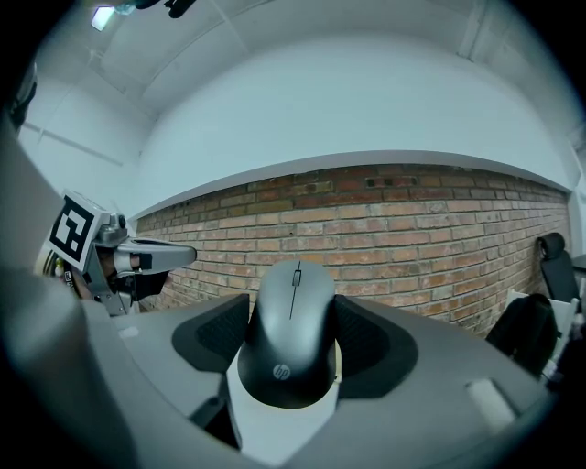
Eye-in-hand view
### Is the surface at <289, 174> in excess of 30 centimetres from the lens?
yep

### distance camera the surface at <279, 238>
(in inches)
approximately 23.1 inches

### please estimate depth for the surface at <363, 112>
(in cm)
approximately 39.8 centimetres

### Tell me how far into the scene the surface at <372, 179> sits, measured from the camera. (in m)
approximately 0.500 metres

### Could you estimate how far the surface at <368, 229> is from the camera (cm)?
approximately 48.8 centimetres

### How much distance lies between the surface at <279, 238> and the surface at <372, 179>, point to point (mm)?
approximately 456 millimetres

